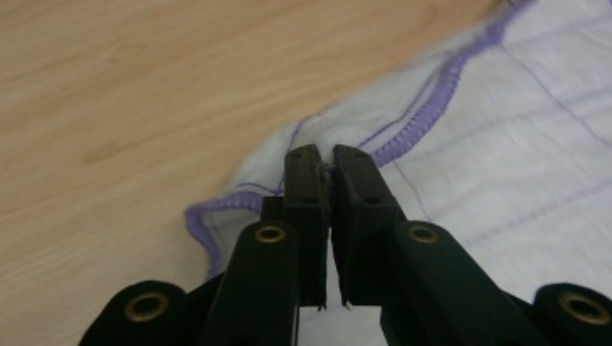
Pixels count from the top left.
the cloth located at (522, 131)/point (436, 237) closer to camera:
point (436, 237)
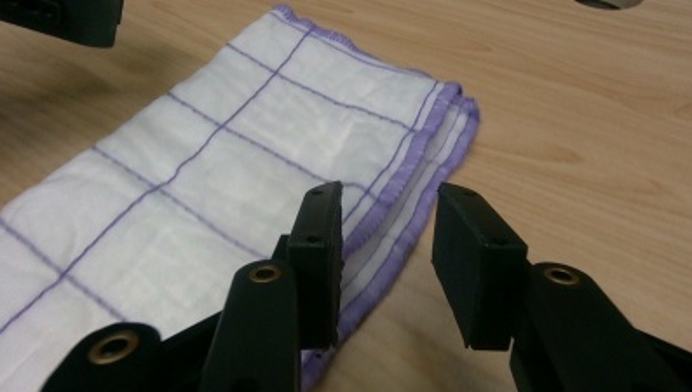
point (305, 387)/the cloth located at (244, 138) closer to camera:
point (305, 387)
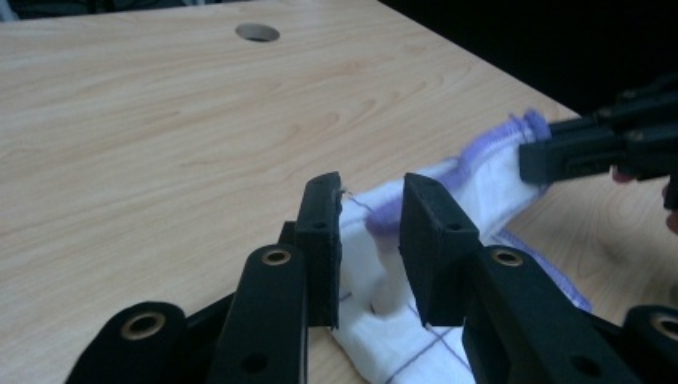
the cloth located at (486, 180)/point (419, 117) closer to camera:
the cloth located at (486, 180)
